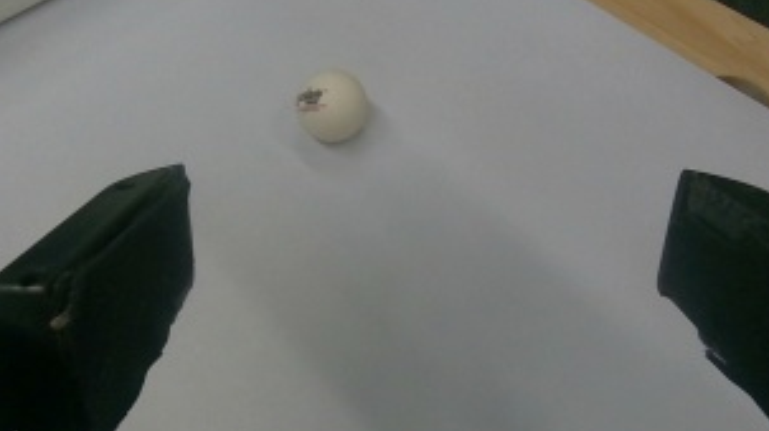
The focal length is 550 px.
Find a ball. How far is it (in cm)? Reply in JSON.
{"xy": [331, 105], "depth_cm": 28.7}
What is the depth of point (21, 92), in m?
0.328
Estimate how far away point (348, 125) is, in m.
0.295
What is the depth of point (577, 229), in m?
0.298
